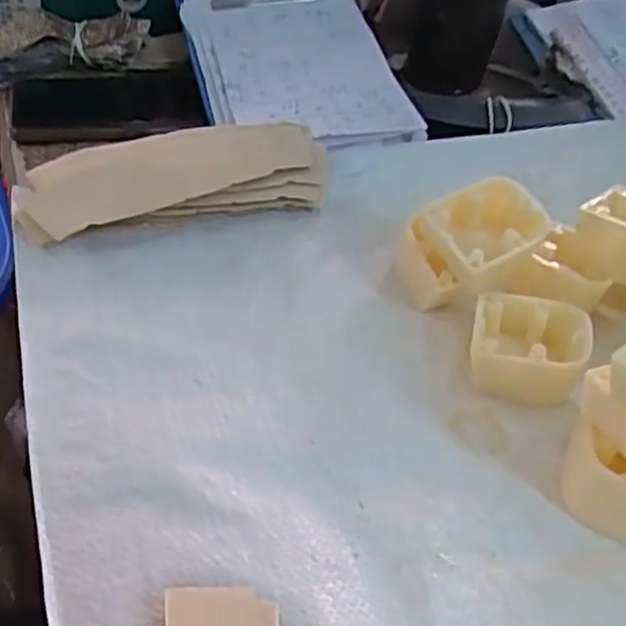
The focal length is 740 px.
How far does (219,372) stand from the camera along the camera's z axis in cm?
38.8

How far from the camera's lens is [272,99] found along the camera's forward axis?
21.65 inches

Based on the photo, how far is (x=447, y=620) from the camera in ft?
1.047

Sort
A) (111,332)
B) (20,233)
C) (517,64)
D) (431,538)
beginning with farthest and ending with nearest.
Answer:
(517,64), (20,233), (111,332), (431,538)

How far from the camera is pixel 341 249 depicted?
1.562ft

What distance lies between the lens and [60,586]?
11.82 inches

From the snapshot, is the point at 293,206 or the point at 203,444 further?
the point at 293,206

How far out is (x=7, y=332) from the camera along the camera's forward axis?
1227 mm

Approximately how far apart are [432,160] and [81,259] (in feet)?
0.849

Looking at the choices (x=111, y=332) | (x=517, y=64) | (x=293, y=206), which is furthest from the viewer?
(x=517, y=64)

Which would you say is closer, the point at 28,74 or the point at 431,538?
the point at 431,538

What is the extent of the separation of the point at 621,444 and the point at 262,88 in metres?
0.347

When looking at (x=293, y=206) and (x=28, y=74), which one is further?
(x=28, y=74)

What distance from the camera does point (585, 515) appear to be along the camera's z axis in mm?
364

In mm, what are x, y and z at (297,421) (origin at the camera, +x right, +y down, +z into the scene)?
(-9, 55, 375)

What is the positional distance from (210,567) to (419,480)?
0.113 metres

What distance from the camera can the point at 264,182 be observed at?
47.3 centimetres

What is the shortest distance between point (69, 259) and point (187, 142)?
0.113m

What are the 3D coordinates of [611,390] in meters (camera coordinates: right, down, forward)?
(0.125, 0.033, 0.342)

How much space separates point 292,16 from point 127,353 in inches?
13.64

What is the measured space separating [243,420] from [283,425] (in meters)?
0.020

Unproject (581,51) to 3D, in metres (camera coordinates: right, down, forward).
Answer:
(0.215, -0.215, 0.651)

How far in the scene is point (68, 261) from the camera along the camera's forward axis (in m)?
0.431
